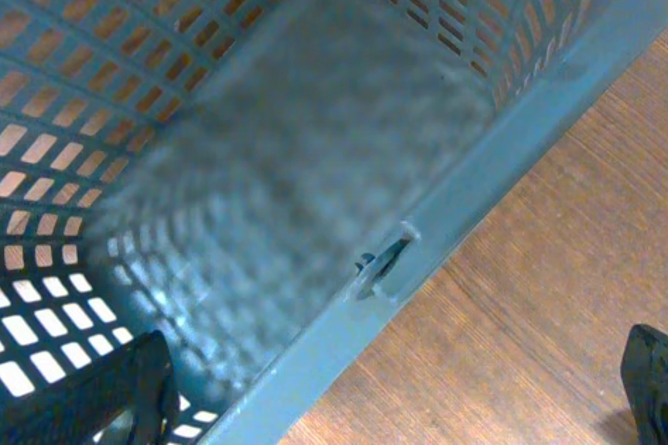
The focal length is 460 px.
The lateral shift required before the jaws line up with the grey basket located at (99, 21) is 8 in to the left.
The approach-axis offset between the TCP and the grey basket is 9 in.
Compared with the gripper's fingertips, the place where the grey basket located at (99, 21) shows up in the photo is higher.
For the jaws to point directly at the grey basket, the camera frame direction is up.
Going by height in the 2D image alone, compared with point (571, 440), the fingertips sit higher.
